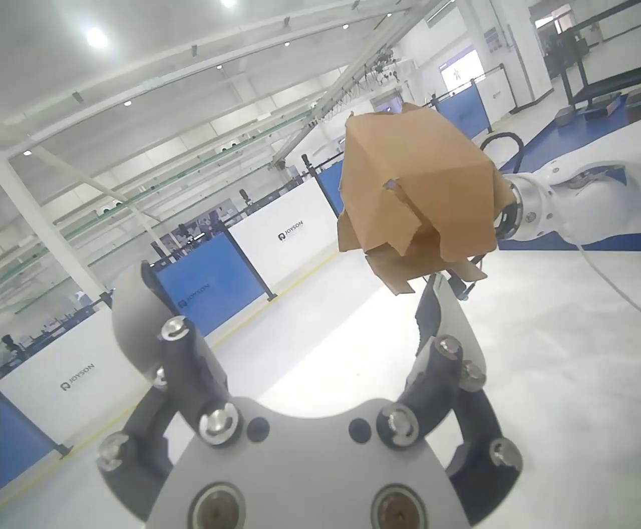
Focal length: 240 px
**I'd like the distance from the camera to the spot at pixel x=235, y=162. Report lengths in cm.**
Depth: 578.8 centimetres.

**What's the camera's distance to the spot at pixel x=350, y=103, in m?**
Approximately 6.055 metres.

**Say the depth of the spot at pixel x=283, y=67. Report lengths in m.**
It's 5.154 metres away.

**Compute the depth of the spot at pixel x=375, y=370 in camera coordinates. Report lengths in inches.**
The spot at pixel x=375, y=370 sits about 19.3 inches away.

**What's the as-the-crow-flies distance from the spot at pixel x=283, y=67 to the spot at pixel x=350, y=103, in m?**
Estimated: 1.890 metres.

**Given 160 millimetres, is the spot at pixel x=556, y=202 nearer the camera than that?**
no

